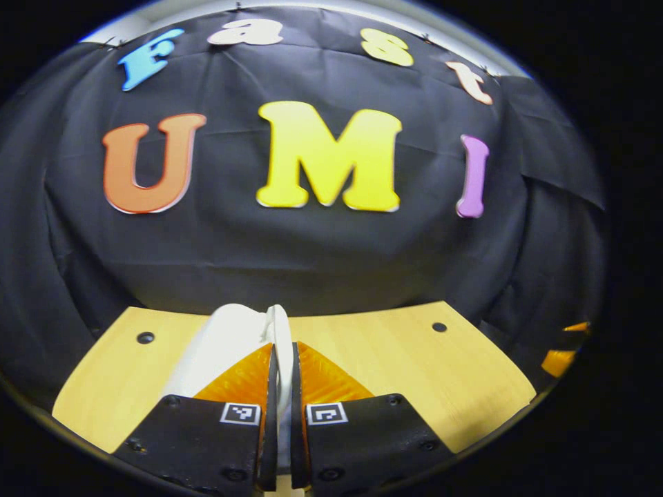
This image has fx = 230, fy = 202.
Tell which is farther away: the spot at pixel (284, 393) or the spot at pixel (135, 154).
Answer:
the spot at pixel (135, 154)
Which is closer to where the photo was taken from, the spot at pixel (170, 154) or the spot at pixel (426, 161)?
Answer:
the spot at pixel (170, 154)
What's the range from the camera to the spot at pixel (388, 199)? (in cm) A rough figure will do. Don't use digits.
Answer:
fifty-two centimetres
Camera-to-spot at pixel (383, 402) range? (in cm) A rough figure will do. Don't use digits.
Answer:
six centimetres
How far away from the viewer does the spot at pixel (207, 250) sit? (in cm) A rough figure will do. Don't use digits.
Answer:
forty-five centimetres
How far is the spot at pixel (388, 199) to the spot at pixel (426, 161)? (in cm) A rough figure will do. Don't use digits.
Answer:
eighteen centimetres
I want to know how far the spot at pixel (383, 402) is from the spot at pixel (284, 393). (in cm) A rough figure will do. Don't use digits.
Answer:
four centimetres
